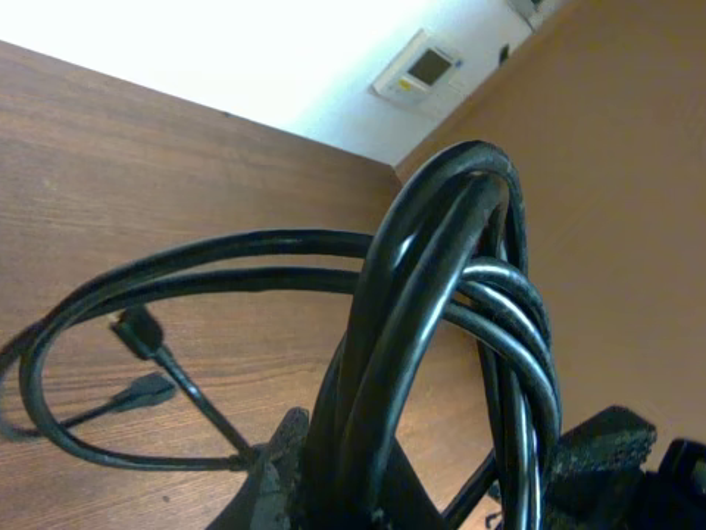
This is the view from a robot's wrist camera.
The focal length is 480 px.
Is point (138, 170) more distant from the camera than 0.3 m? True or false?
True.
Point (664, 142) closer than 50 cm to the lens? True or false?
False.
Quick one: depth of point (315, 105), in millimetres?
799 mm.
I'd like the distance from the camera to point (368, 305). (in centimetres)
7.3 cm.
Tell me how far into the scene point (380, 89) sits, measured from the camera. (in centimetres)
82.4 cm.
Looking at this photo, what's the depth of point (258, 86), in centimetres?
71.4 cm.
